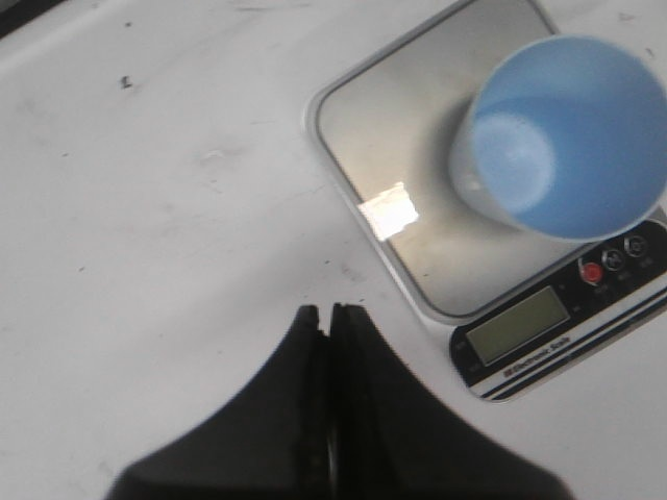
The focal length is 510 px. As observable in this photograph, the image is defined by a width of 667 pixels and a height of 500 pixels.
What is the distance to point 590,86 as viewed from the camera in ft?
0.66

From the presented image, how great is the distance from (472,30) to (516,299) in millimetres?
146

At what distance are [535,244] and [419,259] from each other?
0.06 meters

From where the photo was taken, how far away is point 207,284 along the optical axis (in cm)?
30.4

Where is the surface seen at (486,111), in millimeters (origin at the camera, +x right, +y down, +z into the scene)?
(80, -61, 271)

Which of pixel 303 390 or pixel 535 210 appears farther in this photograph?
pixel 535 210

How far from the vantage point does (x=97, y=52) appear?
30.8 centimetres

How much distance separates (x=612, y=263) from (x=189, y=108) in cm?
25.7

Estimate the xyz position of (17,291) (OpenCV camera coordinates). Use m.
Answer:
(-0.188, 0.038, 0.305)

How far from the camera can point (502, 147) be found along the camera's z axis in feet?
0.90

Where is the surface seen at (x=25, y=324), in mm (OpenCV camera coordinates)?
(-182, 58, 304)

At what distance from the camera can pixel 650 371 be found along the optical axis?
0.984 feet

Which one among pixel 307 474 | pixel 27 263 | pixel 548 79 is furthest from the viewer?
pixel 27 263

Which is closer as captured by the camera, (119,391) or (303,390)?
(303,390)

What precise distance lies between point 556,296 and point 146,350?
9.31 inches

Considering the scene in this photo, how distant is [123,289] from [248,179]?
98 mm

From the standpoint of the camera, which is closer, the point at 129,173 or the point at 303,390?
the point at 303,390

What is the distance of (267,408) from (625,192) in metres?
0.18

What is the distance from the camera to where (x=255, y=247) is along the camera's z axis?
30.5 centimetres

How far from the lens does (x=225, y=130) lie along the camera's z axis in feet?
1.01

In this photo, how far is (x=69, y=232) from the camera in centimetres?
30.6

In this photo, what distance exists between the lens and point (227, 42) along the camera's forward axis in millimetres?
307

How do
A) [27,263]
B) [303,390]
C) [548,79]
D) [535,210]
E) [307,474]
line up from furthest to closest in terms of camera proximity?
[27,263] → [535,210] → [548,79] → [303,390] → [307,474]
